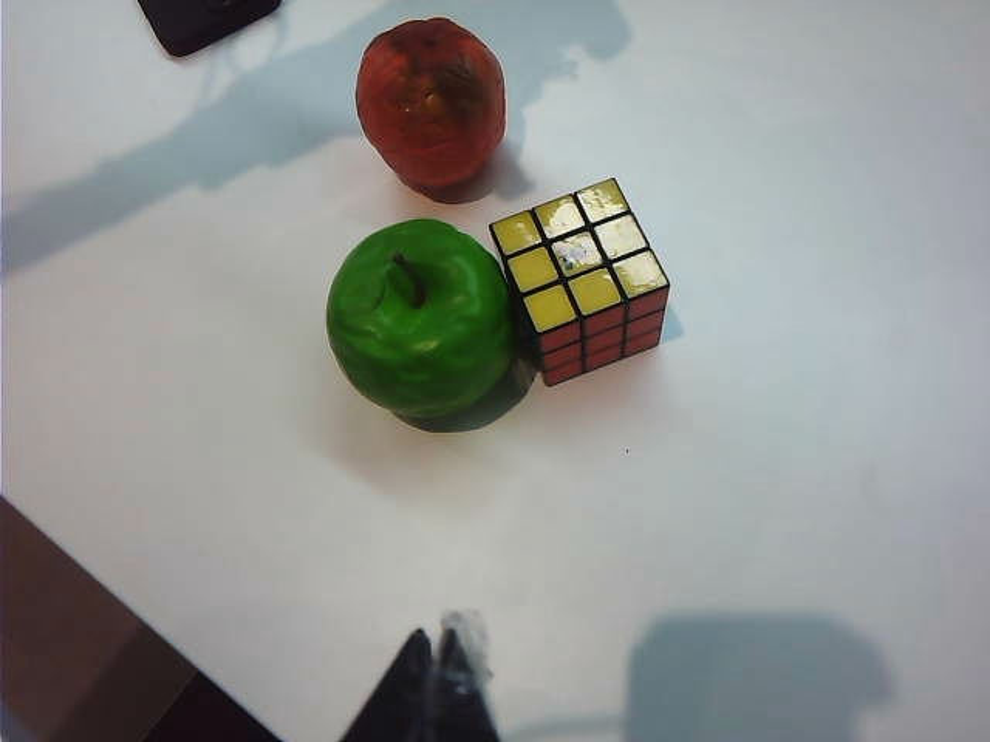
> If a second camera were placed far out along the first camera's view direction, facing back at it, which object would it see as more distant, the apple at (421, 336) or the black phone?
the apple
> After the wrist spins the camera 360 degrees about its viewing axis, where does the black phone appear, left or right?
left
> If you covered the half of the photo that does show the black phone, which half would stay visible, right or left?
right
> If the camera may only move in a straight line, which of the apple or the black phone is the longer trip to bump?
the black phone
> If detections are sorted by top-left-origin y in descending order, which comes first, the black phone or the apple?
the apple
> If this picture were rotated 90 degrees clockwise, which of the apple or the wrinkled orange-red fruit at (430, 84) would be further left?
the apple
